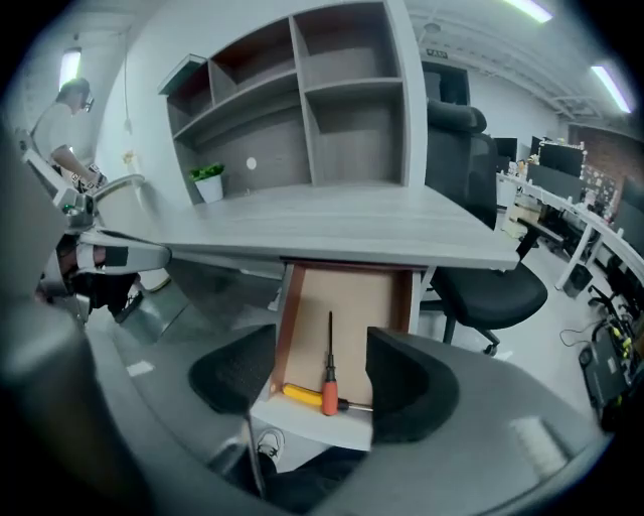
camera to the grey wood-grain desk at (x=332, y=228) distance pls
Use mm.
177 mm
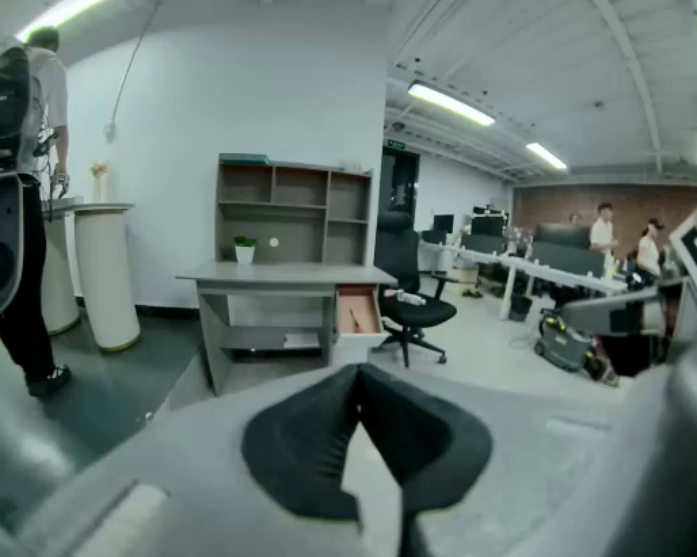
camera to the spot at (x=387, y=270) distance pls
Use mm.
1671 mm
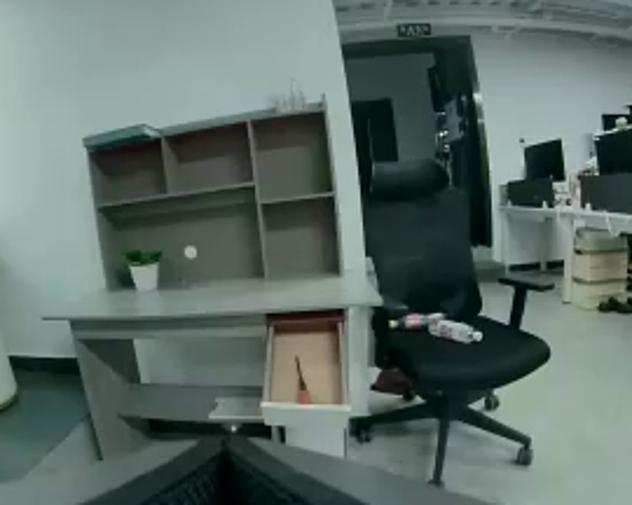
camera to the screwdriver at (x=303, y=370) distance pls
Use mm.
912 mm
